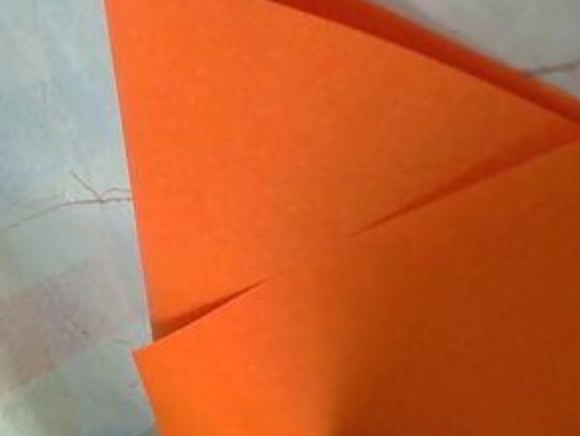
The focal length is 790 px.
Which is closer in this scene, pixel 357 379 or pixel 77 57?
pixel 357 379

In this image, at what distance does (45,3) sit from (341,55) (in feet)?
0.180

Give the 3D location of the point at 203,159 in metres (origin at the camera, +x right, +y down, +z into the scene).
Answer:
(-0.009, -0.006, 0.083)

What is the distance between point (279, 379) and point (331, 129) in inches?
1.37

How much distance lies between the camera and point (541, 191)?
55 millimetres

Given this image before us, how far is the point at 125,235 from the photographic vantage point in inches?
4.48

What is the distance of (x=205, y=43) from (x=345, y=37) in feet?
0.059

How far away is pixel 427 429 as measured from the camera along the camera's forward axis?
7.6 centimetres

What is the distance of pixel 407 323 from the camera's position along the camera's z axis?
71 mm

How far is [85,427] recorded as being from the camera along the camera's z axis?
0.562ft

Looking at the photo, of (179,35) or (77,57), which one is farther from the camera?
(77,57)

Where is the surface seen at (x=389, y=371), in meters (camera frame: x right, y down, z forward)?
(0.010, 0.015, 0.076)

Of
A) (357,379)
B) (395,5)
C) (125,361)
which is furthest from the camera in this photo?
(125,361)

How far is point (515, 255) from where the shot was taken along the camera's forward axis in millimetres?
59

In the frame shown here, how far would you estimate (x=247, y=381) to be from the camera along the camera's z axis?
0.314 feet

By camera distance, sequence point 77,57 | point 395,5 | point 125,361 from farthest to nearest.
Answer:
point 125,361
point 77,57
point 395,5

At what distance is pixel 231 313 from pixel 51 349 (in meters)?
0.088

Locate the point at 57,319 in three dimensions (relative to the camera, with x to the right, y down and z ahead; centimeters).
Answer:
(-4.5, 2.0, 15.4)

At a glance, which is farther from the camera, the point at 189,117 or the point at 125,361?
the point at 125,361

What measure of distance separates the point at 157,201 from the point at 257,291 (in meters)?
0.017

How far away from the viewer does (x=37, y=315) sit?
0.163 m

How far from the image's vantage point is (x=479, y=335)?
0.214 feet

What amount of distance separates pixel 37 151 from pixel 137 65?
48 millimetres
